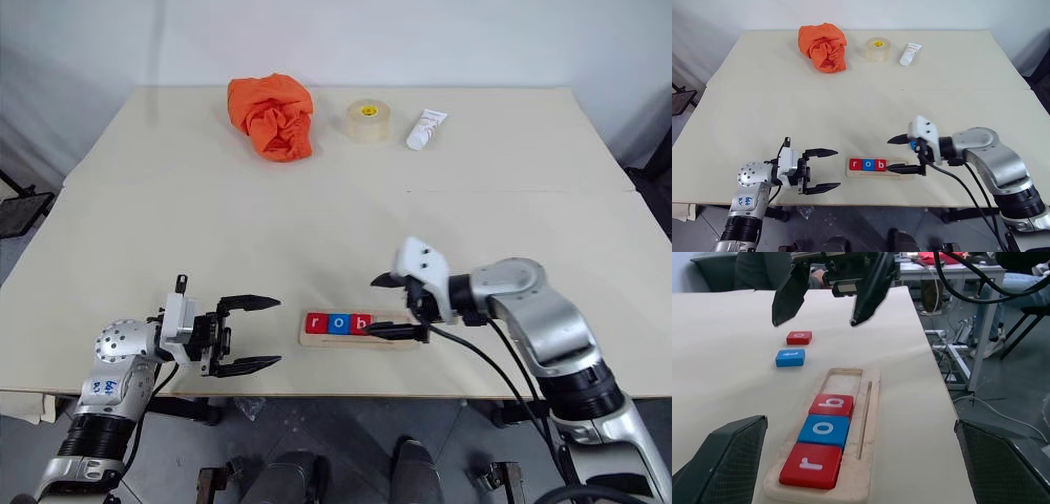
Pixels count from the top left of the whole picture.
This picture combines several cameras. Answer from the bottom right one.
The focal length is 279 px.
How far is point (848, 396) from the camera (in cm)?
22.1
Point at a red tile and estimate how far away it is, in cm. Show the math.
Position in the image: (799, 337)
Edges: (785, 337), (811, 337)
Apparent span = 811 - 785 = 26 px
Real span ≈ 3.2 cm
Distance from the camera = focal length · real span / apparent span = 279 · 3.2 / 26 = 34.3 cm
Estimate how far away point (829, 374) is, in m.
0.270
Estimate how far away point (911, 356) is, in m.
0.315
